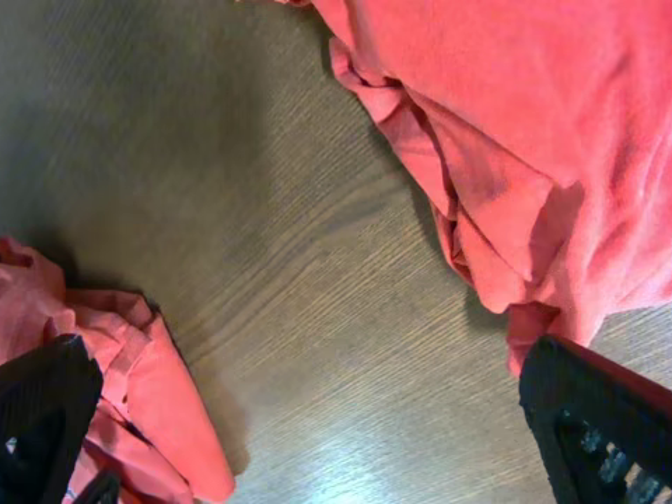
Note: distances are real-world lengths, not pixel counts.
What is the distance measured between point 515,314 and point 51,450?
0.675 ft

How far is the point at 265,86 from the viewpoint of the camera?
0.25 m

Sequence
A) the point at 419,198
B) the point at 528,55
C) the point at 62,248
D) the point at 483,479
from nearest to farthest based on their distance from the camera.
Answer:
the point at 528,55 < the point at 419,198 < the point at 483,479 < the point at 62,248

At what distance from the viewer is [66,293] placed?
34.3cm

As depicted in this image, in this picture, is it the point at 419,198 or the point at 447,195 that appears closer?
the point at 447,195

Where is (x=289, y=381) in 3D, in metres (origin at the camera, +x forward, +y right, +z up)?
(0.315, -0.033, -0.090)

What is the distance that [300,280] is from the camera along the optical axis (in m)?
0.29

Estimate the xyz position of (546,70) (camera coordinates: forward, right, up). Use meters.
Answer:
(0.164, 0.074, 0.064)

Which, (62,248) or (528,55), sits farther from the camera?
(62,248)

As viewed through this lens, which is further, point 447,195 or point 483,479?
point 483,479

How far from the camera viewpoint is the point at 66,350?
0.284ft

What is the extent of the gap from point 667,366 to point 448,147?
164 millimetres

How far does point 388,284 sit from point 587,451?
0.18 m

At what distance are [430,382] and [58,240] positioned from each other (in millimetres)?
291

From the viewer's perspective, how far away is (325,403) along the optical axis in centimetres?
31.2

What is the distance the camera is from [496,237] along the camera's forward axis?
7.83 inches

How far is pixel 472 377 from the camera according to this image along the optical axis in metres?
0.28

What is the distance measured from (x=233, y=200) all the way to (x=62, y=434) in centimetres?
20.7

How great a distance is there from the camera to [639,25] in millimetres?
171

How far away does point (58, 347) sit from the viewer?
0.09 m

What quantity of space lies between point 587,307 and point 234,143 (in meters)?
0.20

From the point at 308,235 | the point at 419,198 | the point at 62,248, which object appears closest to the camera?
the point at 419,198

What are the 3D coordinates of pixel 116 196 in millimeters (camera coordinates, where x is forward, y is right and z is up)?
(306, -152, 38)
